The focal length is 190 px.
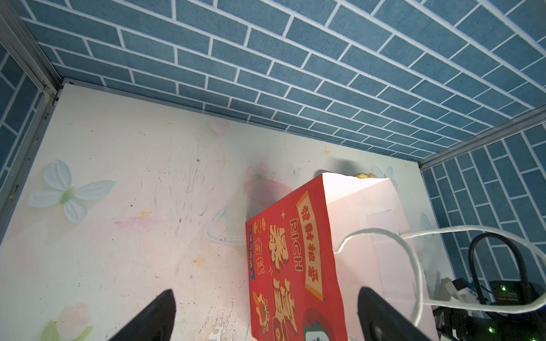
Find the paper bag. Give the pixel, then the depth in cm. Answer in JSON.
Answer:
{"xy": [295, 265], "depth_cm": 23.8}

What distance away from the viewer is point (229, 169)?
46.8cm

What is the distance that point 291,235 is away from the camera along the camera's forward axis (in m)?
0.25

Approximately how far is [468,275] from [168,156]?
1017 millimetres

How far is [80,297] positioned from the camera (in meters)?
0.31

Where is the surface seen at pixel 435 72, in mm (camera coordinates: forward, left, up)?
(427, -376, 236)

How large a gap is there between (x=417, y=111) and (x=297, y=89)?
1.189 ft

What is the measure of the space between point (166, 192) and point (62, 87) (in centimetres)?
29.4

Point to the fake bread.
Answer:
[365,175]

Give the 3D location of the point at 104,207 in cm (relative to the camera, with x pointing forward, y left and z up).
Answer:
(35.6, 30.0, -3.7)

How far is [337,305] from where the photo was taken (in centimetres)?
17.1

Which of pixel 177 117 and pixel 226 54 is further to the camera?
pixel 177 117

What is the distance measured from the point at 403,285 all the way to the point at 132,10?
539mm

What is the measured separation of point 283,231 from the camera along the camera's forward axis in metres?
0.27

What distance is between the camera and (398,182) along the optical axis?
70.2 cm

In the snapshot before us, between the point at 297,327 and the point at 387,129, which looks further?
the point at 387,129

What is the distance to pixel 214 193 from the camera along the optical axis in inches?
17.20

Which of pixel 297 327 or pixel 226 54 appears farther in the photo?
pixel 226 54

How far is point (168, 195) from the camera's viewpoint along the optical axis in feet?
1.32
